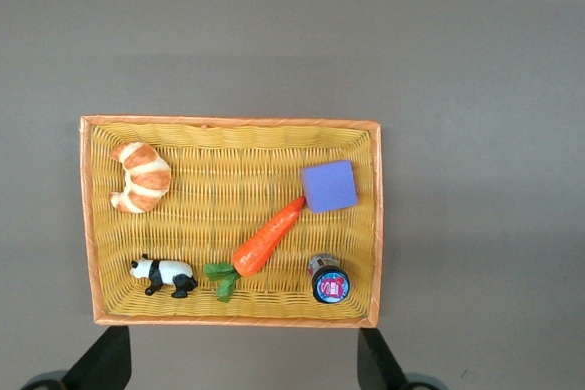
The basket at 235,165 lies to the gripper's left.
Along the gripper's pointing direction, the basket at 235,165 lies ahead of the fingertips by 0.415 metres.
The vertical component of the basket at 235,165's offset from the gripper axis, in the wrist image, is 0.083 metres up.
